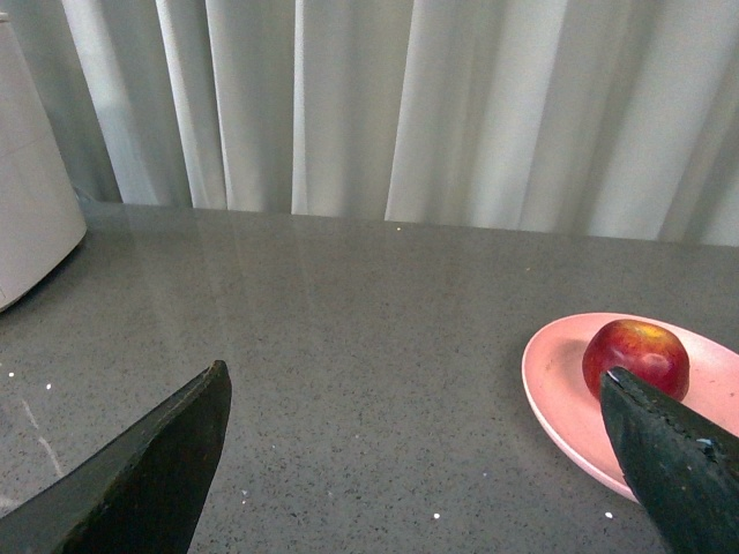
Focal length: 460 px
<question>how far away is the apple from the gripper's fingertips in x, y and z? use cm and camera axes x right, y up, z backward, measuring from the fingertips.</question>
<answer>(21.5, -3.0, -27.5)</answer>
